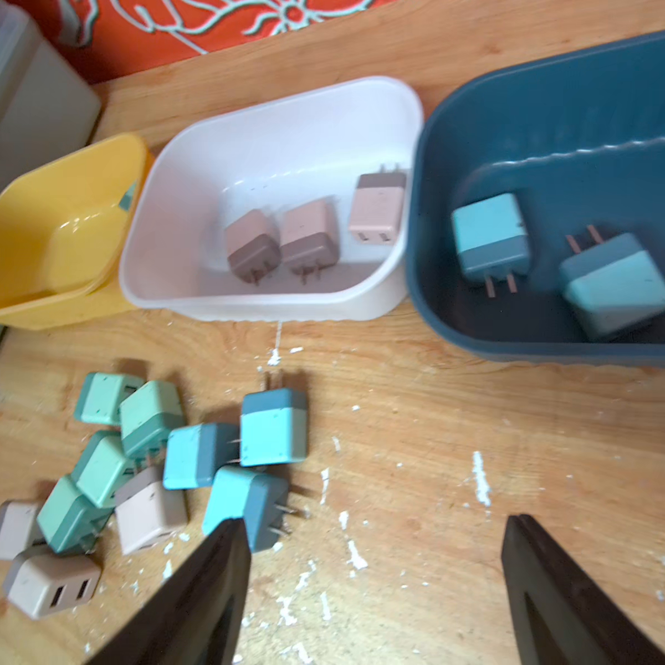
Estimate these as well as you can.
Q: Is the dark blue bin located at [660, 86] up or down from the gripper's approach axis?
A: up
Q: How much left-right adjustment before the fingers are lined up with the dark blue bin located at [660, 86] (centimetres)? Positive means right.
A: 16.7
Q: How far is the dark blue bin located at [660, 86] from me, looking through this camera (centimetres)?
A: 22.0
